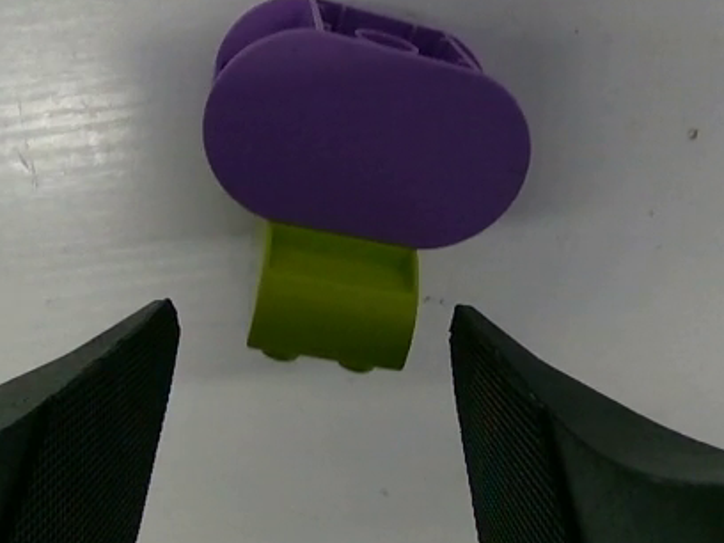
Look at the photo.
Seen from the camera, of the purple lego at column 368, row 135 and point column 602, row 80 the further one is point column 602, row 80.
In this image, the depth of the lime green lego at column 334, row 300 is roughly 13.4 cm.
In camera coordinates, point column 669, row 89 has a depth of 16.2 cm.
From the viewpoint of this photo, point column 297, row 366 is 19.6 cm away.
